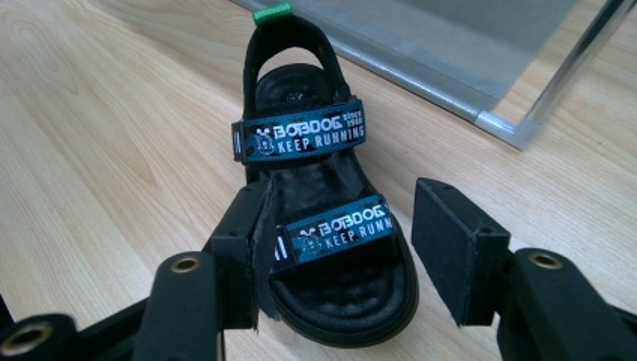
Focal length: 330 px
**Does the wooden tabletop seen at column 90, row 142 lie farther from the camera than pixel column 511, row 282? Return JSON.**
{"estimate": true}

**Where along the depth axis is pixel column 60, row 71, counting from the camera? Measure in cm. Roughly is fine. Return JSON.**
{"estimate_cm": 32}

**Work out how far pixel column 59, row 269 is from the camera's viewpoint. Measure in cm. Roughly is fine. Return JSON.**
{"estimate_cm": 22}

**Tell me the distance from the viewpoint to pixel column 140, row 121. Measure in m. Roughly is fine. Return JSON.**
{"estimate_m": 0.27}

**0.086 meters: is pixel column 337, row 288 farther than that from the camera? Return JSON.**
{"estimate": true}

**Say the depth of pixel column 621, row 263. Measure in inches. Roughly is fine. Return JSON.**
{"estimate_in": 7}

